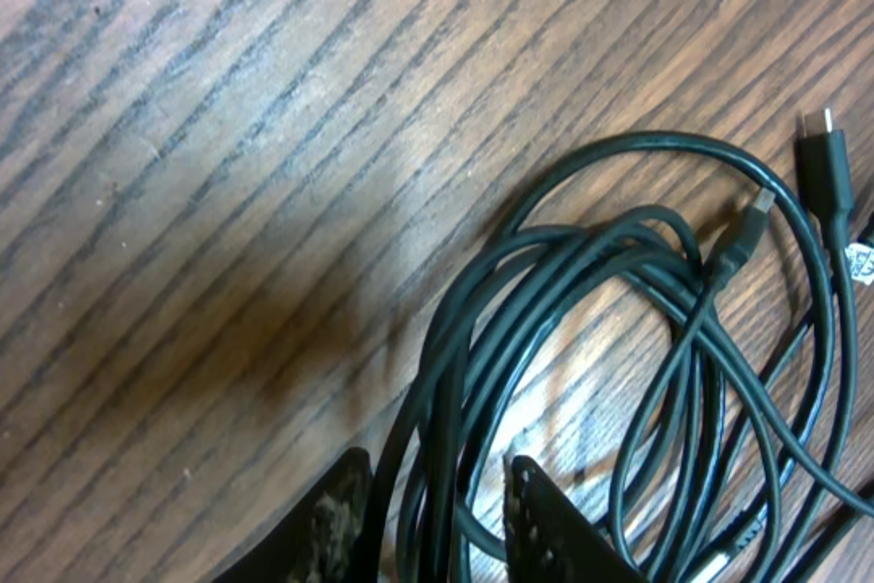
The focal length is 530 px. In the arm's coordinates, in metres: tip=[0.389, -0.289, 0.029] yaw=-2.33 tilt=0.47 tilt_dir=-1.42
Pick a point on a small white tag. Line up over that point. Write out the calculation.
Small white tag: pixel (868, 259)
Spot straight below the gripper: (431, 464)
Gap right in the image ≈ 0.154 m
Gap up in the image ≈ 0.038 m
Image right, in the arm's axes = (cos(yaw), sin(yaw)) = (cos(-2.33), sin(-2.33)) = (-0.688, -0.725)
Image up, in the arm's axes = (-sin(yaw), cos(yaw)) = (0.725, -0.688)
Move = gap right × image right + gap up × image up = 0.154 × (-0.688, -0.725) + 0.038 × (0.725, -0.688) = (-0.078, -0.138) m
Target = tip + move = (0.389, -0.289) + (-0.078, -0.138) = (0.311, -0.427) m
Length of the move = √((-0.078)² + (-0.138)²) = 0.159 m
Lined up already (within 0.02 m)? 0.159 ≥ 0.02, so no
